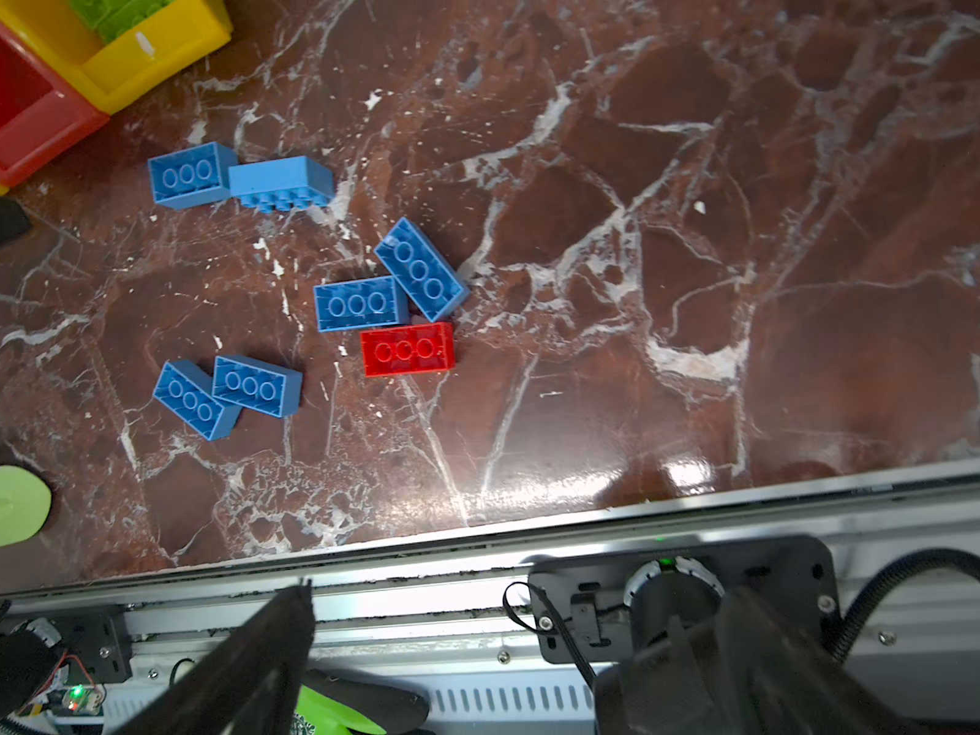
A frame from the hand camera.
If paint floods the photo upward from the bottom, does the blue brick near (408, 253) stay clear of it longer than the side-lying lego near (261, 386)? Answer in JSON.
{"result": "yes"}
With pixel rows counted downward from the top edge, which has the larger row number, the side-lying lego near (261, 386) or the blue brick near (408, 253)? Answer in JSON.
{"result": "the side-lying lego"}
